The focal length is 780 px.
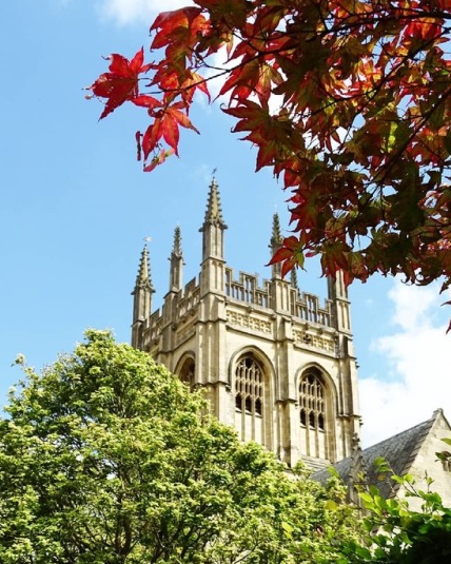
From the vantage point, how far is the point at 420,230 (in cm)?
324

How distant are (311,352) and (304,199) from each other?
39553mm

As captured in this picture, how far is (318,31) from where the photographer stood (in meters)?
2.86

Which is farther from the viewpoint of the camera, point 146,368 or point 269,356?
point 269,356

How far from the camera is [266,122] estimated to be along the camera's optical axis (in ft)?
9.35

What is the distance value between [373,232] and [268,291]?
39.2 m

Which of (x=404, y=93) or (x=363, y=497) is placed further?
(x=363, y=497)

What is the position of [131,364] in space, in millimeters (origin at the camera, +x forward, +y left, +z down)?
(18073, 2201, 1918)

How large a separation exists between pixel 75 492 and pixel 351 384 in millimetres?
28322

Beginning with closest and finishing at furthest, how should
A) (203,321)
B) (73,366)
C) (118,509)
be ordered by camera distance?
(118,509) → (73,366) → (203,321)

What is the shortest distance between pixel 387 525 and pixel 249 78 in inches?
140

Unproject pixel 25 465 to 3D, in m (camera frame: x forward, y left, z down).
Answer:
(15.84, 4.10, 3.76)

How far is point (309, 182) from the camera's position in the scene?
3133 mm

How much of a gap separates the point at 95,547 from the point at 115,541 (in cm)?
43

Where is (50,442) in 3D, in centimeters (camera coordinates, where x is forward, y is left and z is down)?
(1659, 377, 344)

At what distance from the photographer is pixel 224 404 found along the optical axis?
37155 millimetres

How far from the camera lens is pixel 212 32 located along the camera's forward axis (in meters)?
2.67

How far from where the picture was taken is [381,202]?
10.8 feet

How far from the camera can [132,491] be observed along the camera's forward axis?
1579 centimetres

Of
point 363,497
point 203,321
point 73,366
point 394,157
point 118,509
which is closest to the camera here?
point 394,157

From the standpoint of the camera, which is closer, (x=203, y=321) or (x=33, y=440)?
(x=33, y=440)

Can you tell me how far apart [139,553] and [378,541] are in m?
11.9

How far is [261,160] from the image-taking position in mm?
2970
